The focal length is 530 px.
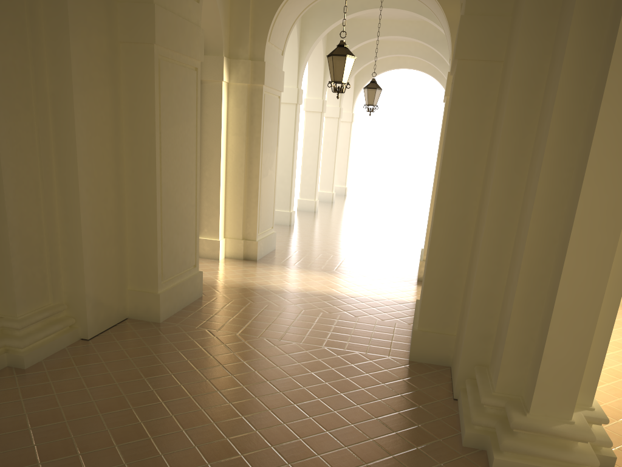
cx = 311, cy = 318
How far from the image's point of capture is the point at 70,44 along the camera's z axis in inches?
223

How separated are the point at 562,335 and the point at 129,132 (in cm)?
566

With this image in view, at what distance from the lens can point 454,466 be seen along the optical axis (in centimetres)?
468

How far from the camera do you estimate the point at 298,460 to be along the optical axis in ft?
15.1

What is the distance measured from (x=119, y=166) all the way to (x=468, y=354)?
4937 millimetres

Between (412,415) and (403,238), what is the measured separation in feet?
37.0

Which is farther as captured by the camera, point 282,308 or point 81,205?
point 282,308

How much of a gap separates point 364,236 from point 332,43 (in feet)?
24.8

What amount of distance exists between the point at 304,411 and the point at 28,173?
13.0ft

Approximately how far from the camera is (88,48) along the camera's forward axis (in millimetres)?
5978

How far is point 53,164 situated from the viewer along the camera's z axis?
20.0ft

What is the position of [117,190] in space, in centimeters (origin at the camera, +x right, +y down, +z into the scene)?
(-252, -166, 692)

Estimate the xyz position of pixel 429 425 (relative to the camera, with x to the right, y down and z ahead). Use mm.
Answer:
(1185, 1077, 5335)

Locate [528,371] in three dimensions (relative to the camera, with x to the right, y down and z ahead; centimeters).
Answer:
(200, 49, 490)

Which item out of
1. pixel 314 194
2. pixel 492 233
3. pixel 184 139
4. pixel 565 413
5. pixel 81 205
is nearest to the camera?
pixel 565 413

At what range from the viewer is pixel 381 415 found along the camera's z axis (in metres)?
5.47

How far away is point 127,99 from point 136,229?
1.64 metres

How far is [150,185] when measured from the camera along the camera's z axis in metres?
7.01

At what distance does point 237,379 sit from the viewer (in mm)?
6001

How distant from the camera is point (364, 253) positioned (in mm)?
13375

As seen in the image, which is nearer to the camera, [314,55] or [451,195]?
[451,195]

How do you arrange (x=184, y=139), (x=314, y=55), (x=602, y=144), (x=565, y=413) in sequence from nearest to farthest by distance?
(x=602, y=144) < (x=565, y=413) < (x=184, y=139) < (x=314, y=55)
